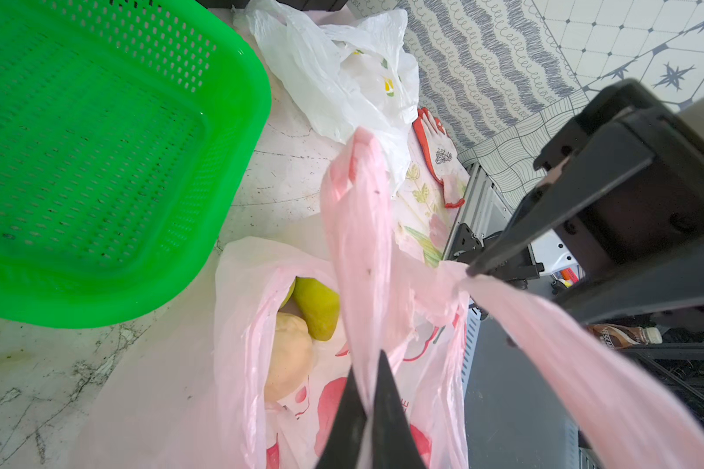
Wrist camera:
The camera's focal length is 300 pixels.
[request] Say whether I should move up or down, in my camera's view, to point at the white plastic bag at (339,100).
[reply] up
[request] In this wrist-cam shot, is the white plastic bag at (339,100) on the left or the right side of the fingers?
[reply] left
